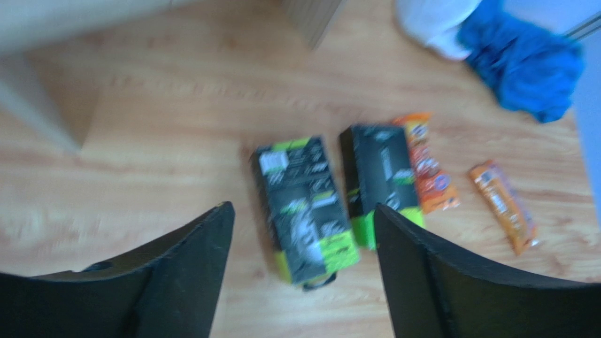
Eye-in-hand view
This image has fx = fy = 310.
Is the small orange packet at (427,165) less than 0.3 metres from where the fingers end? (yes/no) no
